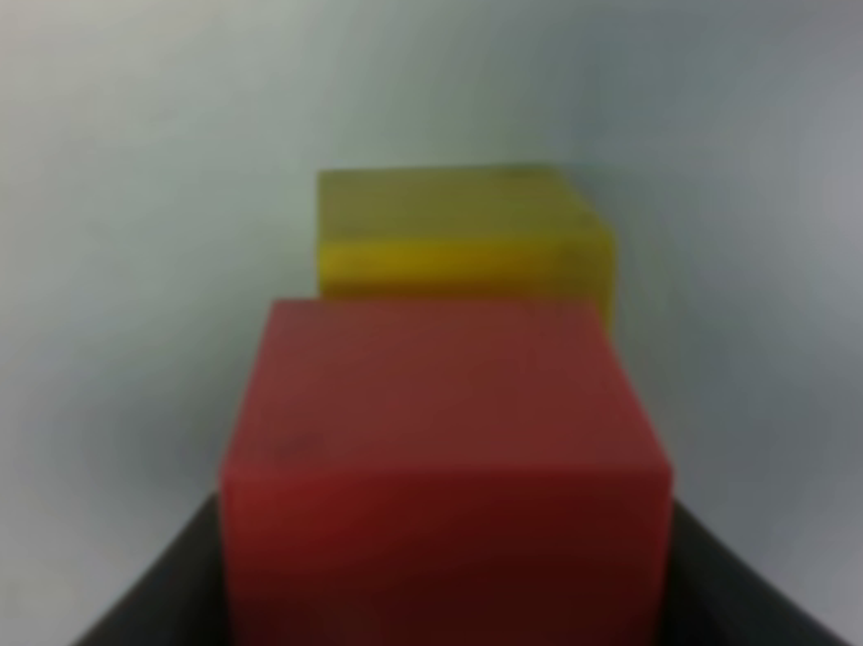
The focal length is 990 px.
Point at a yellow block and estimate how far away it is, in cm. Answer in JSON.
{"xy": [460, 232], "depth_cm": 13.9}
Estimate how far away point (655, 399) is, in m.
0.186
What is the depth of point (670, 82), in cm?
16.8
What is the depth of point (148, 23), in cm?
15.7
